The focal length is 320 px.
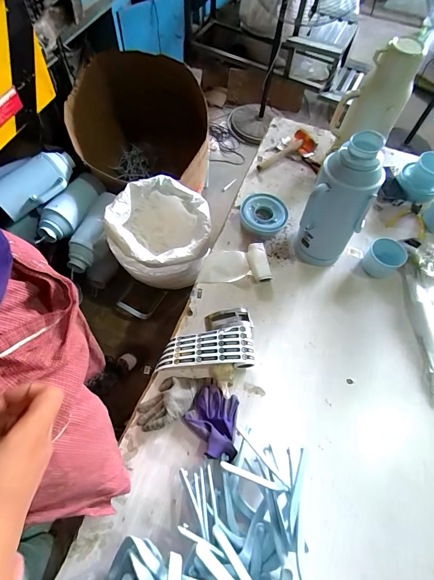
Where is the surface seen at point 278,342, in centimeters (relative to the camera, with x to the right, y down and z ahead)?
(17.2, 14.5, 88.0)

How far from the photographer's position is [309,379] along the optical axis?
0.836m

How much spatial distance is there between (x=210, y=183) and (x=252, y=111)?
68.2 centimetres

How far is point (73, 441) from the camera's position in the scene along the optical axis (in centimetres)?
40.3

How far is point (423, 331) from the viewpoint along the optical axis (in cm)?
88.2

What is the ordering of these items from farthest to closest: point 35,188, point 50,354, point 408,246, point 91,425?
point 35,188 > point 408,246 > point 91,425 > point 50,354

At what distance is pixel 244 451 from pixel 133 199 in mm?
916

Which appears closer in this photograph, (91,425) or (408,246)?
(91,425)

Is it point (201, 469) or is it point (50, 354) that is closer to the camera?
point (50, 354)

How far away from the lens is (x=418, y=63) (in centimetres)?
85.8

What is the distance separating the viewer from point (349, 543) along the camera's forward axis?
2.209 ft

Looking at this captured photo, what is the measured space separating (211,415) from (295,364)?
0.262 m

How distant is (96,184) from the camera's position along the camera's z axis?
1307 mm

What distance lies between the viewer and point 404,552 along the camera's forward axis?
0.672 m

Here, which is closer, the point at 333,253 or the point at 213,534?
the point at 213,534

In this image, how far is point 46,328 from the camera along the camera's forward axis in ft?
1.172

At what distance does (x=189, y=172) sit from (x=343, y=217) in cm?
72.1

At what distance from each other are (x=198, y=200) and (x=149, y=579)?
101.9cm

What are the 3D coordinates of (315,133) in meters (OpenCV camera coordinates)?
(0.381, -0.602, 1.221)

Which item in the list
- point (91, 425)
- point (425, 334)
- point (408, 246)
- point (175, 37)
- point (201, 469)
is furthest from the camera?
point (175, 37)

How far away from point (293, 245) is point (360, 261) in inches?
8.93

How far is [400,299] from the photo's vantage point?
93.0 centimetres

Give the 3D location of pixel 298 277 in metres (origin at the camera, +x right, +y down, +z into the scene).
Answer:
(0.249, -0.038, 0.973)
